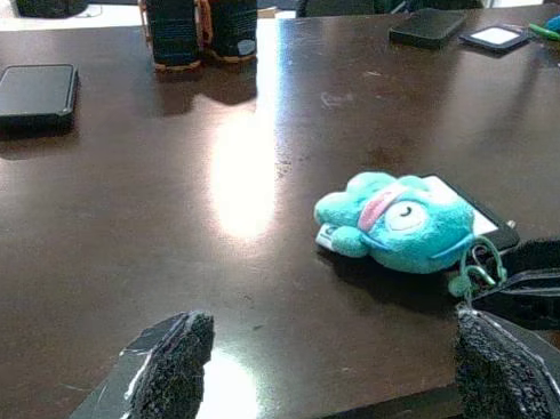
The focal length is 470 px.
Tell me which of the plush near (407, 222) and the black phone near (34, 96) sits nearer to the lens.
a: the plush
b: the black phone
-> a
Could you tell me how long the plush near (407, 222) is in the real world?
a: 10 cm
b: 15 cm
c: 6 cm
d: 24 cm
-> a
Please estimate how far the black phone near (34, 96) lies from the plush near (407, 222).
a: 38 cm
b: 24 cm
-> a
